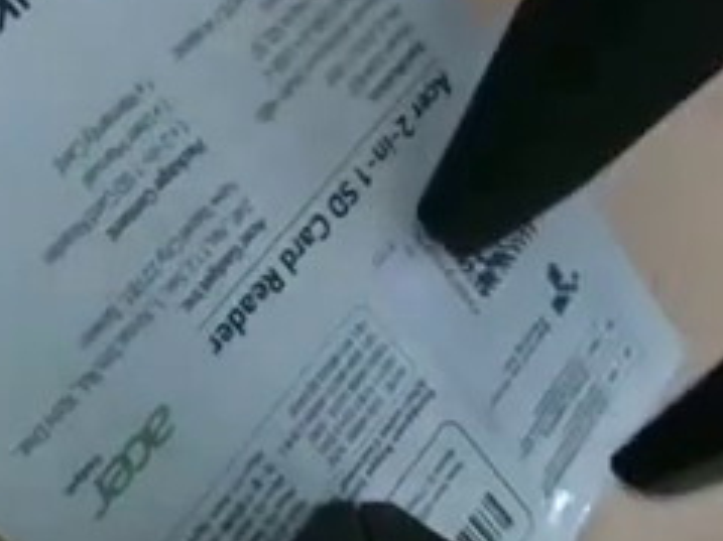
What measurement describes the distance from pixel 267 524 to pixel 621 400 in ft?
0.191

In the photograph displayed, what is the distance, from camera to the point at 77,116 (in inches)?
3.63

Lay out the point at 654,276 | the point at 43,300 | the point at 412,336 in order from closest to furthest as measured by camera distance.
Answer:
the point at 43,300
the point at 412,336
the point at 654,276

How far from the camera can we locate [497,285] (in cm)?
12.4

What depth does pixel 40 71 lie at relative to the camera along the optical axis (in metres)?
0.090

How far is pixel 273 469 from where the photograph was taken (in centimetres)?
10.1

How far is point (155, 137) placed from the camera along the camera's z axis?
0.097m

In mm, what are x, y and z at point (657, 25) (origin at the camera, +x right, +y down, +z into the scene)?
(28, -23, 100)

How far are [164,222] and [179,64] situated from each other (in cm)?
1.6

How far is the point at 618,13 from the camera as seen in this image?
9.8 centimetres

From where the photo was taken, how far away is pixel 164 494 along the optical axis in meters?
0.094

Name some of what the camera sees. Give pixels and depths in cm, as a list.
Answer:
- barcode (491,530): 11.8 cm

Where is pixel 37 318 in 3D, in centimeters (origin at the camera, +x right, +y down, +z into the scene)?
(-3.0, 0.4, 8.8)

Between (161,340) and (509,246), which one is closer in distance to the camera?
(161,340)

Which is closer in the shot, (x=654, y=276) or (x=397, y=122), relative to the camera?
(x=397, y=122)

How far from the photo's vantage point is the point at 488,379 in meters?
0.121

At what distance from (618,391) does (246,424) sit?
0.194ft

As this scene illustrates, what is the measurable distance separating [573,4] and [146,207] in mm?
46
